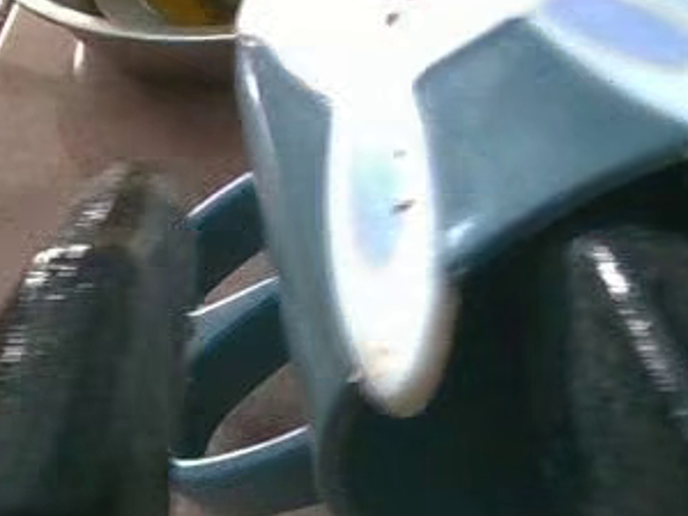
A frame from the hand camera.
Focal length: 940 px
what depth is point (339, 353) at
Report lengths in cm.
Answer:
About 9.6 cm.
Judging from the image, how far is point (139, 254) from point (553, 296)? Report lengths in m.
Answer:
About 0.040 m.
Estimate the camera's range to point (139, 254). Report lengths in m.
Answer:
About 0.080 m.
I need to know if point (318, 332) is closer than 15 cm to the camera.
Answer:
Yes.
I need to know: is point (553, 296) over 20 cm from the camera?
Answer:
No.
